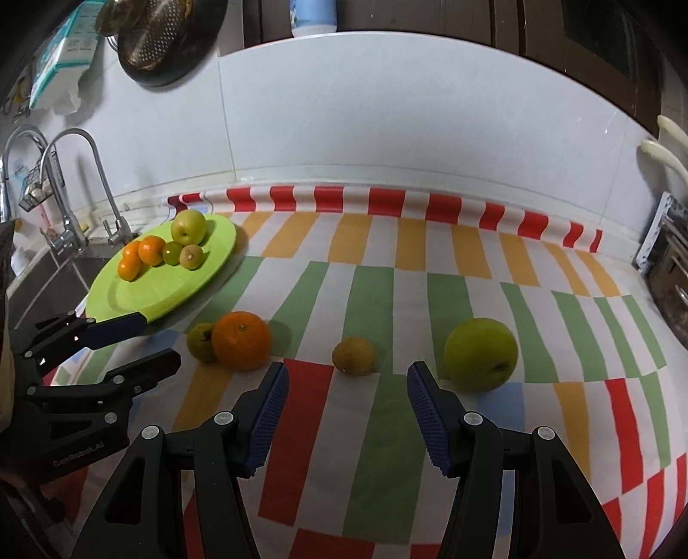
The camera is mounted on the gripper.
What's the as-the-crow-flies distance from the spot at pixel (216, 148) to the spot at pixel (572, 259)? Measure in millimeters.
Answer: 541 mm
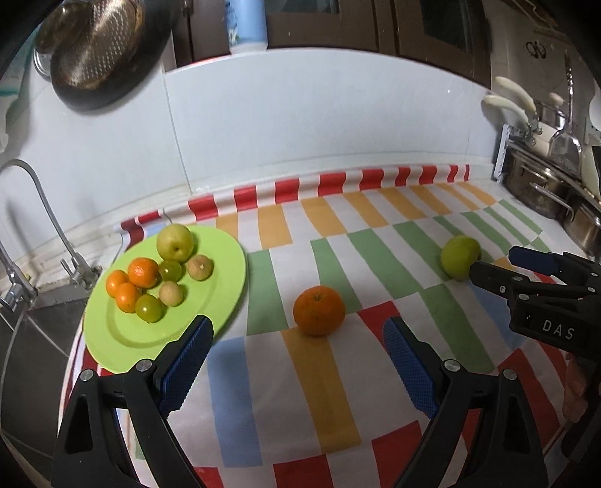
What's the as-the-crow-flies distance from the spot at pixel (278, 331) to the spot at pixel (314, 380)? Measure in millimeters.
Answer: 54 mm
